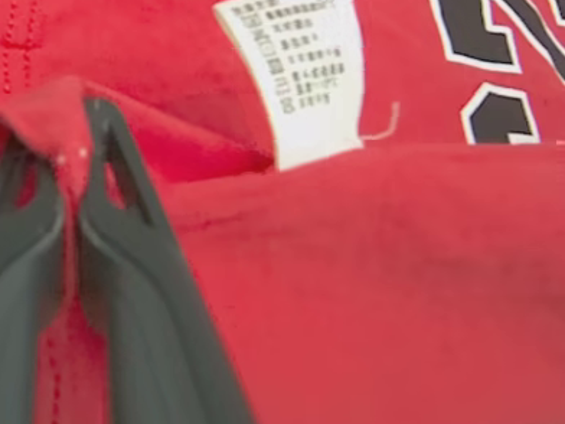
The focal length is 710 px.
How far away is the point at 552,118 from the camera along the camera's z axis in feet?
0.790

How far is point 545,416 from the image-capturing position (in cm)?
20.4

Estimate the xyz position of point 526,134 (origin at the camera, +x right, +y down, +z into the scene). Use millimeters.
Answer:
(67, -24, 231)

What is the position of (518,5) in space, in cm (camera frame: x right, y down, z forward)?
(7.4, -6.8, 25.2)

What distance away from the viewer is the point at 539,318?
20.3 centimetres

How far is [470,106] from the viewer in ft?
0.729

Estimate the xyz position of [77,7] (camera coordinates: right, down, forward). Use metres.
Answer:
(-0.045, -0.046, 0.153)

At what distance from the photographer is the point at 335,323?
169 millimetres

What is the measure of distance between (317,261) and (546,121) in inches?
4.32

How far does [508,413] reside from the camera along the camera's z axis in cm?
19.7

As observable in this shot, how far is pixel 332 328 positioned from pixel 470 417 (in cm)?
4.2

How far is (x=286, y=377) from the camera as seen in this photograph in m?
0.158

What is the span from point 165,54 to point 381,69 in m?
0.067

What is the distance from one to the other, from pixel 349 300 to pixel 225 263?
0.034m

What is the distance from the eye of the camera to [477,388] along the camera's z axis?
0.191 m

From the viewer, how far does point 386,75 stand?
0.207 meters

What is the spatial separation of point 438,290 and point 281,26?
0.078 meters
